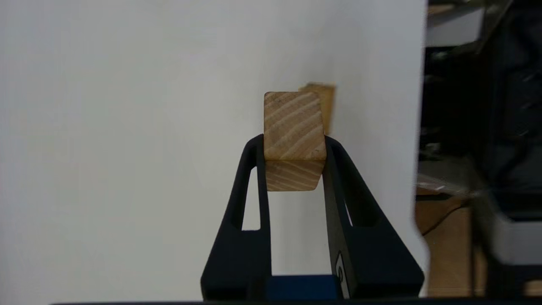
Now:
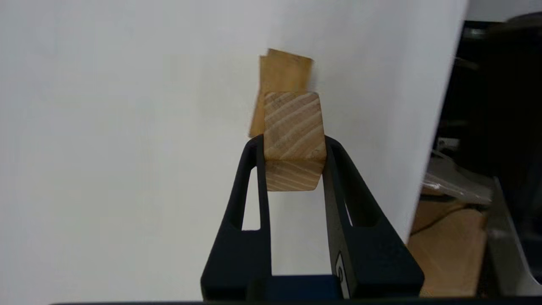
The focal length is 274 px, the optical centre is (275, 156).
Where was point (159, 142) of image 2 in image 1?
[230, 154]
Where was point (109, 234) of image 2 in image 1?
[191, 230]
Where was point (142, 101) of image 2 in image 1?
[219, 127]
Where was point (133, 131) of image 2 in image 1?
[211, 149]
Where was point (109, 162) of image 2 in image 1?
[194, 173]
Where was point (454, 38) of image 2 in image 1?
[419, 68]
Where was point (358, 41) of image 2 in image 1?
[359, 76]
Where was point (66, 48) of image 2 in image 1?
[167, 97]
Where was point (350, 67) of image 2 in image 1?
[356, 92]
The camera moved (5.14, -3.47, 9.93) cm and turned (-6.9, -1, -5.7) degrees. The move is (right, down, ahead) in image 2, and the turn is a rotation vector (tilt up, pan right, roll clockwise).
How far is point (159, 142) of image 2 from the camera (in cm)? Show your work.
Same point in image 1: (230, 154)
Lens distortion: small
Corrected for the turn = (230, 154) rotated by (6.9, 1, 5.7) degrees = (237, 117)
Disparity in x = 237 - 159 = 78 px
Pixels from centre = 237 - 275 = -38 px
Depth = (focal length × move right - pixels from centre × move ahead) / disparity = (274 × 5.14 - (-38) × 9.93) / 78 = (1408.36 - (-377.34)) / 78 = 1785.7 / 78 = 22.9 cm
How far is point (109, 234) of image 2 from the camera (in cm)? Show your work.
Same point in image 1: (191, 230)
Lens distortion: small
Corrected for the turn = (191, 230) rotated by (6.9, 1, 5.7) degrees = (193, 187)
Disparity in x = 193 - 109 = 84 px
Pixels from centre = 193 - 275 = -82 px
Depth = (focal length × move right - pixels from centre × move ahead) / disparity = (274 × 5.14 - (-82) × 9.93) / 84 = (1408.36 - (-814.26)) / 84 = 2222.62 / 84 = 26.5 cm
